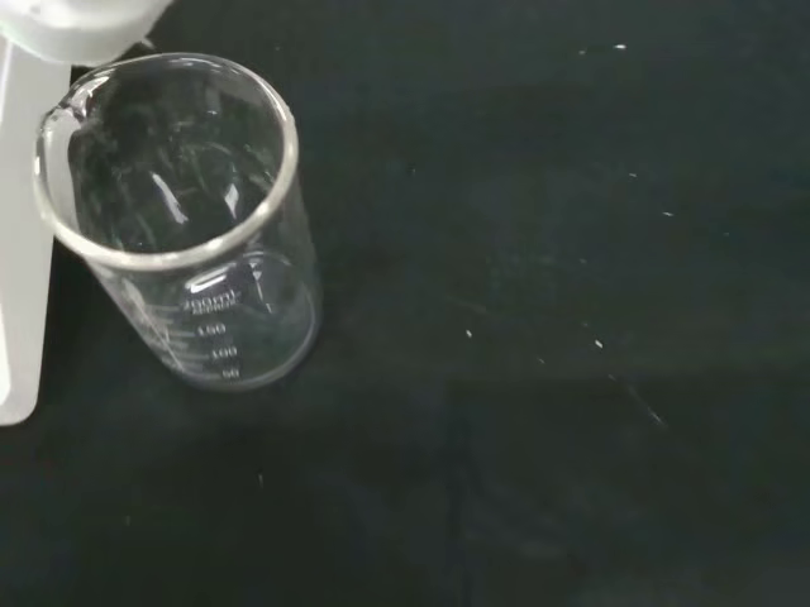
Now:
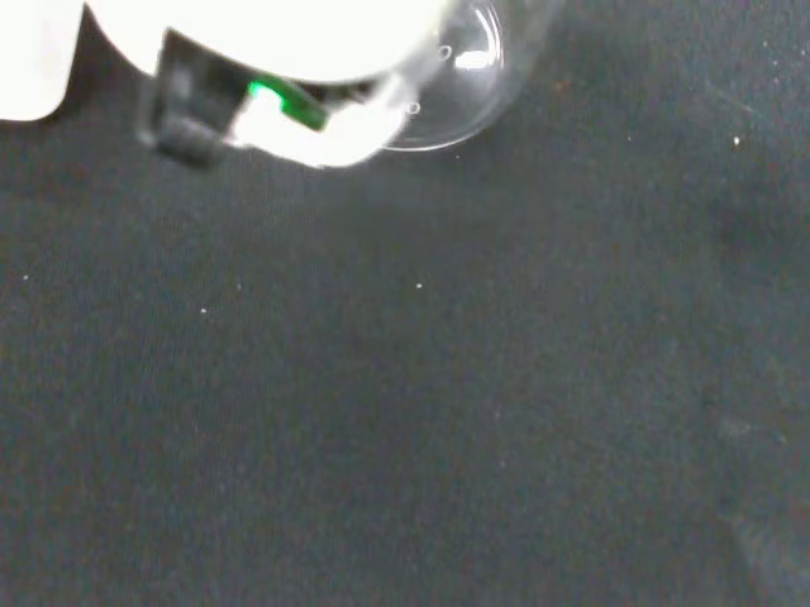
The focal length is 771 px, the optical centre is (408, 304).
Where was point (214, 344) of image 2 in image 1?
[138, 537]
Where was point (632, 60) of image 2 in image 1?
[399, 290]
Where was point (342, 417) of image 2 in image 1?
[220, 571]
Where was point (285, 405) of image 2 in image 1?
[184, 569]
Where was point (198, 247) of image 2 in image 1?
[124, 476]
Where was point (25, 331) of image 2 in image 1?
[26, 550]
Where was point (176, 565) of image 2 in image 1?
out of view
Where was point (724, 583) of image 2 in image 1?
out of view
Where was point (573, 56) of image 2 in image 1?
[359, 296]
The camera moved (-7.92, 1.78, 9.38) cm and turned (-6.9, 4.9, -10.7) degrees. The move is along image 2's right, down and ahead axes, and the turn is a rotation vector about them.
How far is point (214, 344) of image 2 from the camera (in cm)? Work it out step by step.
Same point in image 1: (138, 537)
Lens distortion: small
With the camera's turn undone = (138, 537) rotated by (6.9, -4.9, 10.7) degrees = (39, 385)
Parallax in x = 39 - 214 = -175 px
Pixels from centre = 39 - 408 = -369 px
Depth = (focal length * move right - pixels from centre * move ahead) / parallax = (771 * (-7.92) - (-369) * 9.38) / (-175) = (-6106.32 - (-3461.22)) / (-175) = -2645.1 / (-175) = 15.1 cm
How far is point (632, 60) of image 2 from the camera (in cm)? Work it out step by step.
Same point in image 1: (399, 290)
Lens distortion: small
With the camera's turn undone = (399, 290) rotated by (6.9, -4.9, 10.7) degrees = (344, 189)
Parallax in x = 344 - 632 = -288 px
Pixels from centre = 344 - 408 = -64 px
Depth = (focal length * move right - pixels from centre * move ahead) / parallax = (771 * (-7.92) - (-64) * 9.38) / (-288) = (-6106.32 - (-600.32)) / (-288) = -5506 / (-288) = 19.1 cm
